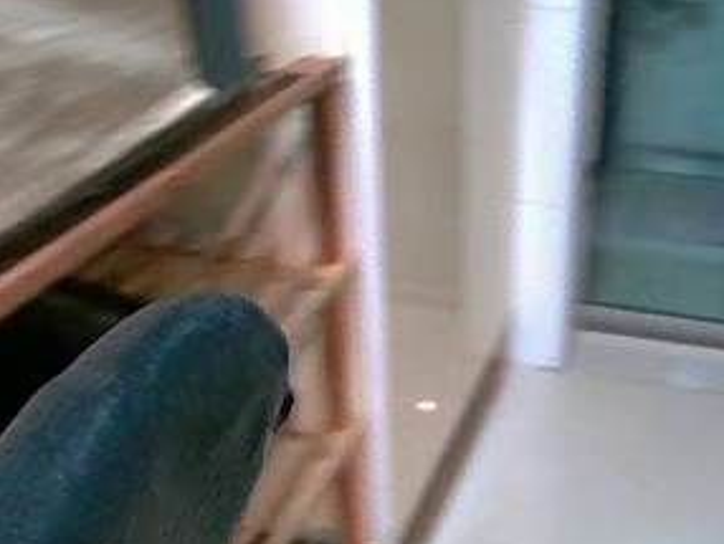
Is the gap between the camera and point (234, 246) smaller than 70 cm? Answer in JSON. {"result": false}
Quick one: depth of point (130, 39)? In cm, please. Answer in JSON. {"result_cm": 58.4}
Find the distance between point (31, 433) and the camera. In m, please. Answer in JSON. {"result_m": 0.073}
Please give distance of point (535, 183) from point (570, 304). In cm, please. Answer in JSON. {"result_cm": 19.9}
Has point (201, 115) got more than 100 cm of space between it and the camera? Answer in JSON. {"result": false}
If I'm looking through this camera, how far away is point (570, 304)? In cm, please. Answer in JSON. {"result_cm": 143.0}
